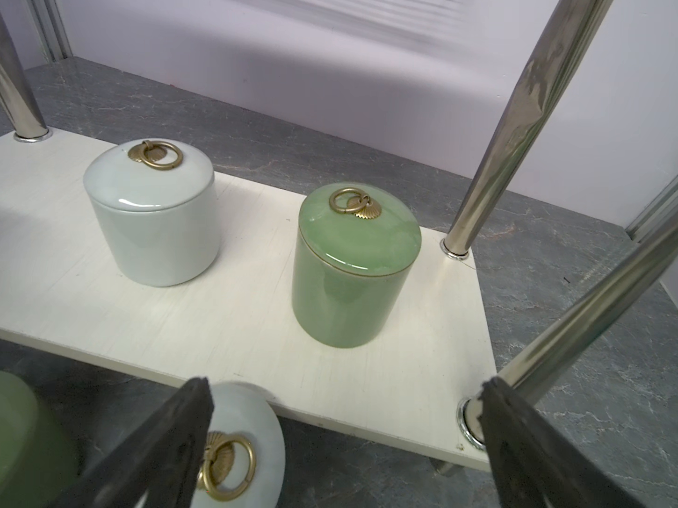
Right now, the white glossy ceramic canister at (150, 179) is 17 centimeters from the gripper tips.
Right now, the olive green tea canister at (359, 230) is 10 centimeters from the gripper tips.
